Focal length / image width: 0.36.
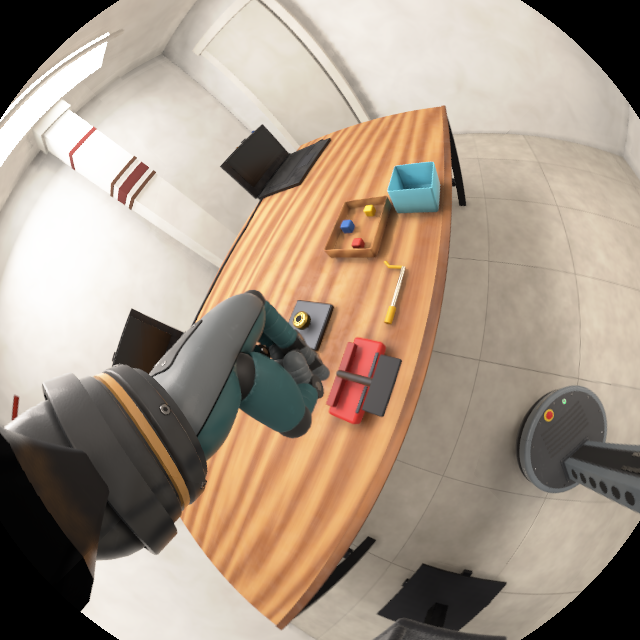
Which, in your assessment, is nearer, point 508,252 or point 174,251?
point 508,252

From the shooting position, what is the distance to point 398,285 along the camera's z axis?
0.507 m

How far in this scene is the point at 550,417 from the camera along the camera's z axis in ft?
1.588

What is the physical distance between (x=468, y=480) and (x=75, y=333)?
10.659 feet

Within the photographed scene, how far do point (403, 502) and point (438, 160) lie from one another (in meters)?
1.510

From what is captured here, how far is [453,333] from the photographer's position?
1.058m

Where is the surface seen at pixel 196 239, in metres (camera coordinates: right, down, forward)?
(-1.188, -0.774, 1.875)

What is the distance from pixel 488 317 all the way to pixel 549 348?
39.5cm

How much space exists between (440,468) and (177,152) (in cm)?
362.8

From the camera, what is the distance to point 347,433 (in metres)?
0.446

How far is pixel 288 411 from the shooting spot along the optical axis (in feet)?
0.341

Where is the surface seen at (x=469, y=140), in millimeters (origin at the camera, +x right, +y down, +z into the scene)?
(1520, -1824, 1439)

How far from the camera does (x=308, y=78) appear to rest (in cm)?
136.9

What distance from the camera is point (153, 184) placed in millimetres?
1394

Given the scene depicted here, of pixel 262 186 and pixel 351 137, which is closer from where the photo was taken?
pixel 351 137

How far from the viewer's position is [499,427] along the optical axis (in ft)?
2.449

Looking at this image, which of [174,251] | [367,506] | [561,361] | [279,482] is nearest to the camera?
[367,506]

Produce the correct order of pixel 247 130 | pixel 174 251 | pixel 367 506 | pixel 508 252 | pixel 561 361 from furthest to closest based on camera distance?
pixel 247 130, pixel 174 251, pixel 508 252, pixel 561 361, pixel 367 506

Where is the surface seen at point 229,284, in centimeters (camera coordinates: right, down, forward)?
(-41.8, -16.4, 98.8)

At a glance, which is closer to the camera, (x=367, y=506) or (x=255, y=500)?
(x=367, y=506)

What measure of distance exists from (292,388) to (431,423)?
111.8cm

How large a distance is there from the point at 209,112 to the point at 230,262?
276.5 cm

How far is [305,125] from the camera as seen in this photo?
2.015 m
